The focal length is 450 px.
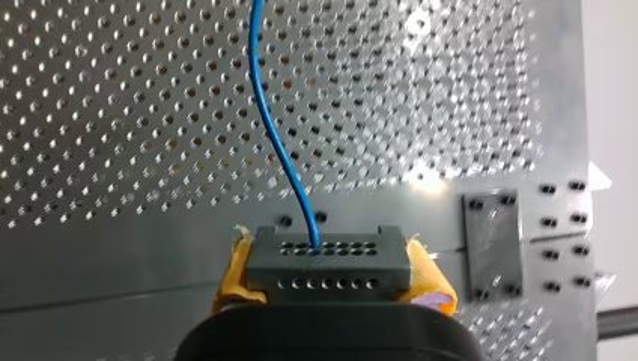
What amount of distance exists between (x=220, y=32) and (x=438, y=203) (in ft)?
0.783

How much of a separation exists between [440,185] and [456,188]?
16mm

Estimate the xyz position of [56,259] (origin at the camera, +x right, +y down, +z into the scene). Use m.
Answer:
(-0.216, 0.054, 0.371)

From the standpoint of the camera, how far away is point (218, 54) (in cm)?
37.6

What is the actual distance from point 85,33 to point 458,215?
34.8 centimetres

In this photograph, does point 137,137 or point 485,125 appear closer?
point 137,137

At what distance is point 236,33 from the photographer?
14.80 inches

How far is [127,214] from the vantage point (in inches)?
14.78

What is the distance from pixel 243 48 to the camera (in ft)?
1.237

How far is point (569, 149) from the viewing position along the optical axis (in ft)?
1.378

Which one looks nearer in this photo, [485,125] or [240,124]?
[240,124]

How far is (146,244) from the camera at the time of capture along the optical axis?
1.243 feet

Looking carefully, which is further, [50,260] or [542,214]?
[542,214]

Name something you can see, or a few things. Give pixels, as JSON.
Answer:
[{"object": "connector", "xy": [328, 260]}]

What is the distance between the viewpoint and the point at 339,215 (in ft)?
1.304

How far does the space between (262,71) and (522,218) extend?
26.9 centimetres

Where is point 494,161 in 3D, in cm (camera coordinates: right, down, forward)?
(15.7, -2.9, 41.1)

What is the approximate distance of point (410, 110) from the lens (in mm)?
399
